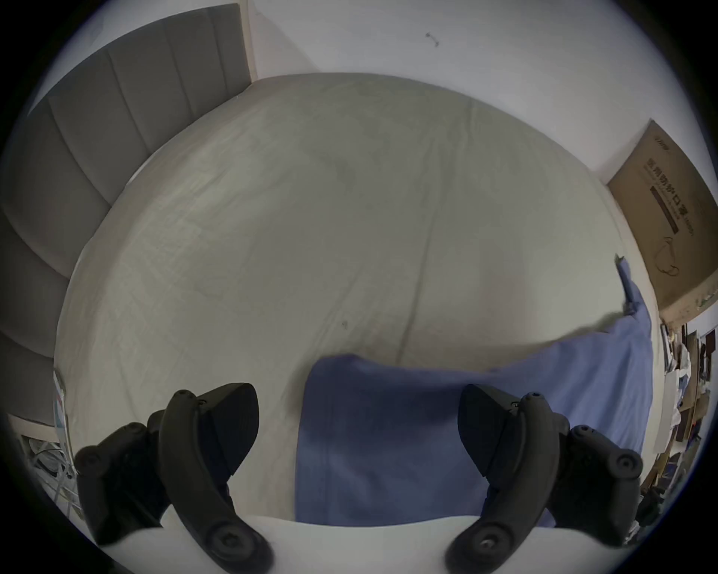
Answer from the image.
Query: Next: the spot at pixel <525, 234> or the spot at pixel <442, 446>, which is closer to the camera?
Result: The spot at pixel <442, 446>
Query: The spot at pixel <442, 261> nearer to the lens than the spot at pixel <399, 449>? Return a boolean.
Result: False
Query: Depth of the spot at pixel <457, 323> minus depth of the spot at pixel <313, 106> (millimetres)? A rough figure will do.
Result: -139 millimeters
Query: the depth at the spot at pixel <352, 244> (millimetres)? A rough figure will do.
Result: 157 millimeters
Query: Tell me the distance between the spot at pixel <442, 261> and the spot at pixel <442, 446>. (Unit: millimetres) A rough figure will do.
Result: 129 millimeters
